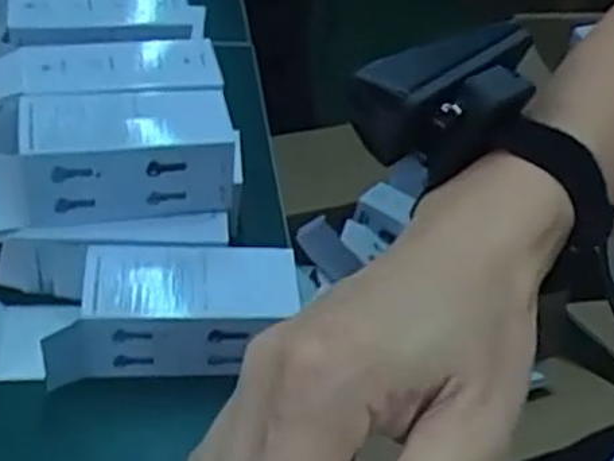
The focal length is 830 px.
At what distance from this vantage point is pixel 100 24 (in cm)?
69.5

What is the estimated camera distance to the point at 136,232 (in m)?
0.636

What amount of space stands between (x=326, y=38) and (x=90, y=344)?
107.3 centimetres

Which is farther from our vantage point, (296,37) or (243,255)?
(296,37)

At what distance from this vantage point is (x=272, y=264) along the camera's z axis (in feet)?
2.122

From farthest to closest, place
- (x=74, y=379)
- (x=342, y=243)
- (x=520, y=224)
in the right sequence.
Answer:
(x=342, y=243)
(x=74, y=379)
(x=520, y=224)

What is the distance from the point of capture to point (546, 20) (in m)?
1.833

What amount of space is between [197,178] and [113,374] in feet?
0.525

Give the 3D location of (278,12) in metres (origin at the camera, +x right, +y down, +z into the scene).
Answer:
(-0.051, -0.380, 1.457)

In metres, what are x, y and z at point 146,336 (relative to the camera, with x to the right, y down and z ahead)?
(-0.117, 0.077, 0.604)

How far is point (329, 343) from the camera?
0.212 m

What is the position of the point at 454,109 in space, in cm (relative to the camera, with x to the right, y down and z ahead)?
(4.8, -4.0, 27.6)

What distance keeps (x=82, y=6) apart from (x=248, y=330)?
1.062 ft

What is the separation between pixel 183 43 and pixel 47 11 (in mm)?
119

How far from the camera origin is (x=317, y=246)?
1202mm

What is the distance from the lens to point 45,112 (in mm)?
613

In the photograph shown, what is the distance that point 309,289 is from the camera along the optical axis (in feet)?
3.901

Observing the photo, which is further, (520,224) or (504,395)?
(520,224)

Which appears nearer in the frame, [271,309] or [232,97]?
[271,309]

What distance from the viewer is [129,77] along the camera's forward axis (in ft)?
2.131

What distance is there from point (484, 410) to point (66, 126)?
47.1cm

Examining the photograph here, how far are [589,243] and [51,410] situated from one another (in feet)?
1.475

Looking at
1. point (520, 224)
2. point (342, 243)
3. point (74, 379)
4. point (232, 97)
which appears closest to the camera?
point (520, 224)
